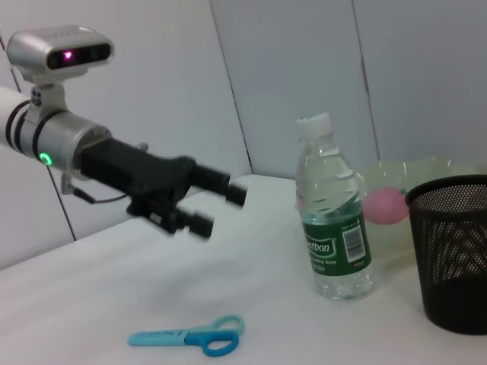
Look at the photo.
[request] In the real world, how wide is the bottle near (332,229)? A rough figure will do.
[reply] 6 cm.
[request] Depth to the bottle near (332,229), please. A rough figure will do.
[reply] 43 cm.
